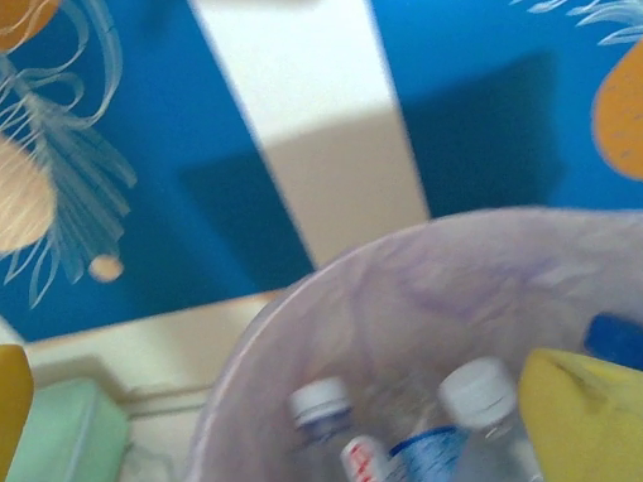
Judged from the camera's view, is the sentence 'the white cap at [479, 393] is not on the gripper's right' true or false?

False.

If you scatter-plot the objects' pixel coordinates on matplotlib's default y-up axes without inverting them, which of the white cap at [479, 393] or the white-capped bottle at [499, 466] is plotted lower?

The white cap.

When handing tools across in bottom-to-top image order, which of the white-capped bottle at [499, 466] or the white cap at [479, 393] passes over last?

The white cap.

